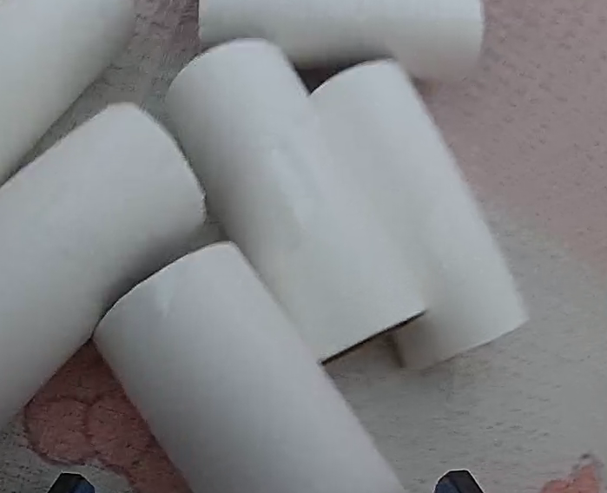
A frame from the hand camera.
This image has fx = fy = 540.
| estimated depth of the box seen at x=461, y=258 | not visible |
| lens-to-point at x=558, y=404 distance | 7 inches |
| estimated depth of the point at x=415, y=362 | 6 inches |
